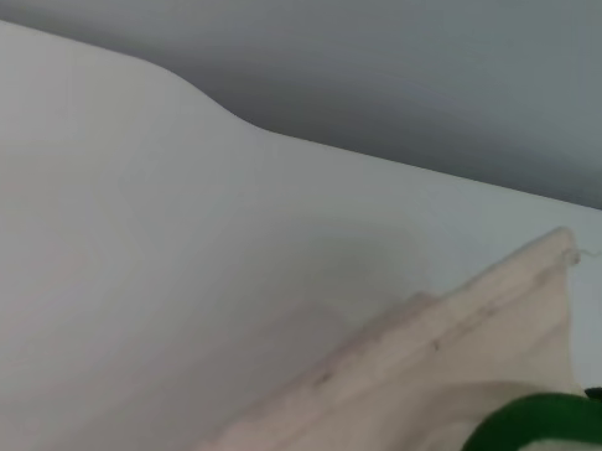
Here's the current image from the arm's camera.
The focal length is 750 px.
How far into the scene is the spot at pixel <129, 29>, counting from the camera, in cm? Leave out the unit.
35.8
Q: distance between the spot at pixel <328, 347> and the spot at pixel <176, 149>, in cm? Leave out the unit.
11.4
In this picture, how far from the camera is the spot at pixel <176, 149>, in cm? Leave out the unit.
34.8
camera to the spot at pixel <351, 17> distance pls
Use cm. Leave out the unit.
37.4
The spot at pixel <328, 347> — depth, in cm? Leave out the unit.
33.4
